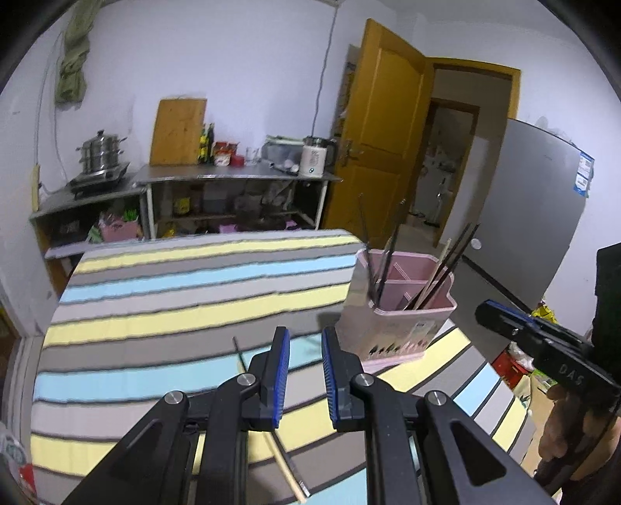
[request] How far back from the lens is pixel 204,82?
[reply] 40.4 in
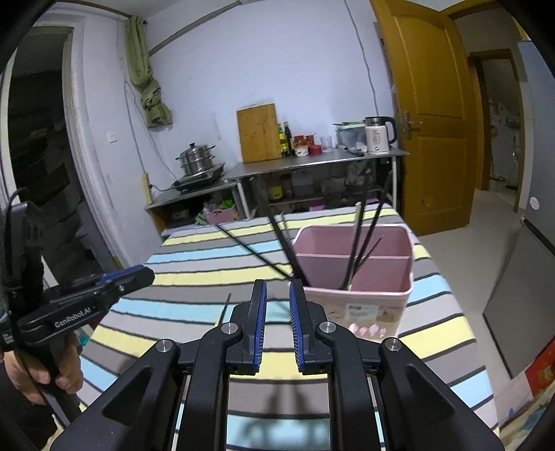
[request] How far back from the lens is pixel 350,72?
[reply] 48.3 in
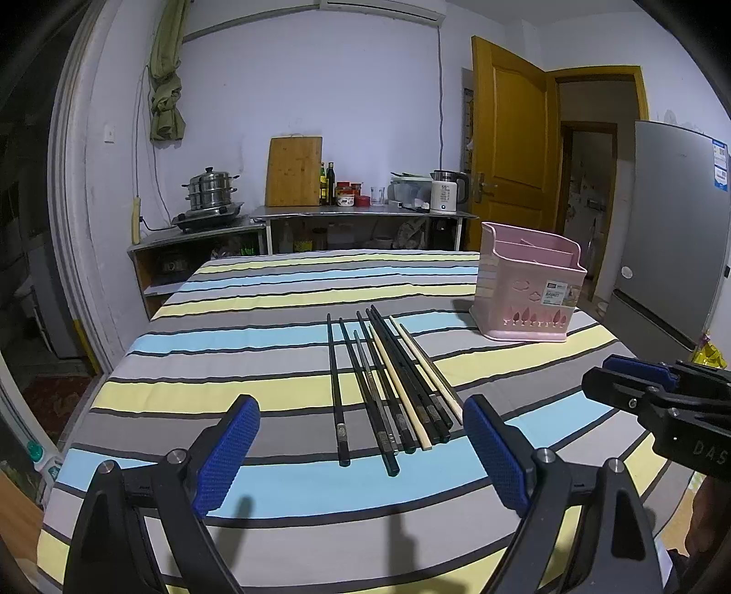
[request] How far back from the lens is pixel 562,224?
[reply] 103.8 in
